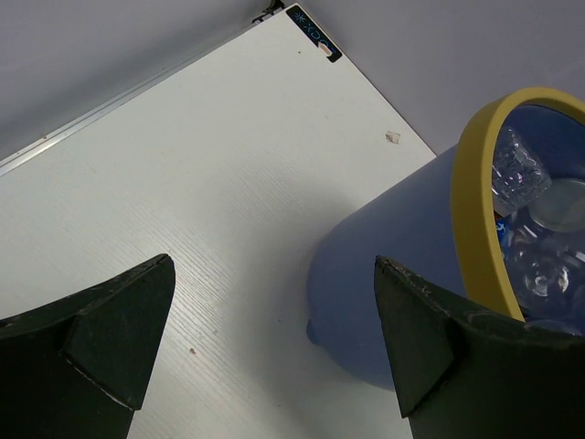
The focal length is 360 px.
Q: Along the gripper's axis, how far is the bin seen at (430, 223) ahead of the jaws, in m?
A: around 0.065 m
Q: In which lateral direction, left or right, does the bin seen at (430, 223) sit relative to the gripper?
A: right
